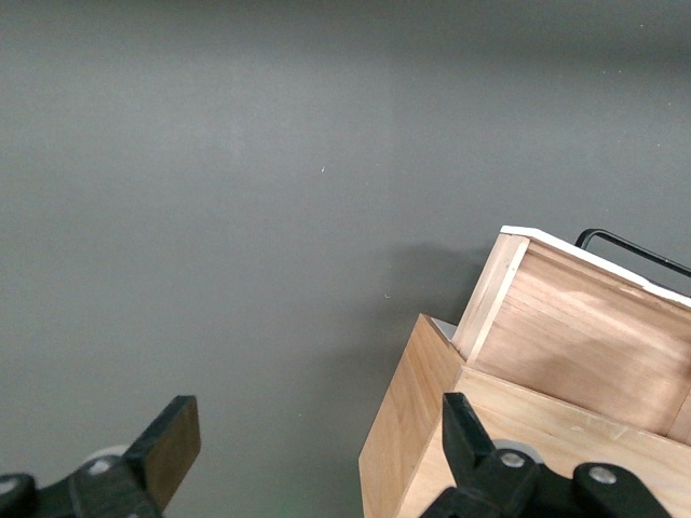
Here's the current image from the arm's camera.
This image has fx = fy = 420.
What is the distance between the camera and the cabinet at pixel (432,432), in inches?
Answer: 17.1
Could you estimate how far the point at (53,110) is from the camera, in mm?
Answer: 563
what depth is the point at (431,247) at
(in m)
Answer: 0.612
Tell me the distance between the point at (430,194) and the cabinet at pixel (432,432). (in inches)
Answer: 12.6
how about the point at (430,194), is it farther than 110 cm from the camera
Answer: No
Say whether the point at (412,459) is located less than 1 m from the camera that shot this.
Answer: Yes
